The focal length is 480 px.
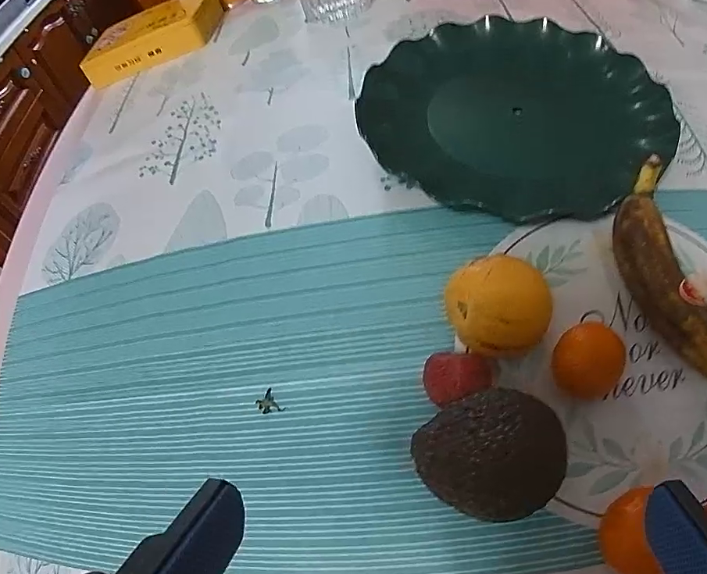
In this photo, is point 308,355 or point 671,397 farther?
point 308,355

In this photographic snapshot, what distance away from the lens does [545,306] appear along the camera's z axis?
22.2 cm

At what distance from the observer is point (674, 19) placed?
38.9 centimetres

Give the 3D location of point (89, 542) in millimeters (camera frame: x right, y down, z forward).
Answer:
(-185, 158, 253)

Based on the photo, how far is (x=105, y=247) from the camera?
377 millimetres

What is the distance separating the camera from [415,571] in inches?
8.10

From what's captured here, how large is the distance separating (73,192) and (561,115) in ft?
1.517

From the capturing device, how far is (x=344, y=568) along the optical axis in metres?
0.215

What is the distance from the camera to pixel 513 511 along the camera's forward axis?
17.3 centimetres

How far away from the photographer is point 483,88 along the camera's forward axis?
35.5 cm

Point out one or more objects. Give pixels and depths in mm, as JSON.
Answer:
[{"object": "brown-spotted banana", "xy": [684, 304], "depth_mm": 206}, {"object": "avocado", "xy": [489, 457], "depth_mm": 176}, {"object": "yellow box", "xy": [153, 39], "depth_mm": 502}, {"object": "yellow fruit", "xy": [498, 304], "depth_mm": 216}, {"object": "empty dark green scalloped plate", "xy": [512, 121], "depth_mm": 330}, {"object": "round white mat", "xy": [669, 437], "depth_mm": 204}]

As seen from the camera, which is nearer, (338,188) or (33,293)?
(338,188)

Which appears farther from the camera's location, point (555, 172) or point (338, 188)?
point (338, 188)

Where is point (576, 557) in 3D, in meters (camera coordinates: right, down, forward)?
(0.106, 0.132, 0.189)

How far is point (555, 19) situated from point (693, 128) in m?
0.194

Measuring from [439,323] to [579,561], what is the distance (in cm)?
15.1

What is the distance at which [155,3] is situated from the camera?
0.599 metres

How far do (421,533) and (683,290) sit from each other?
187 mm
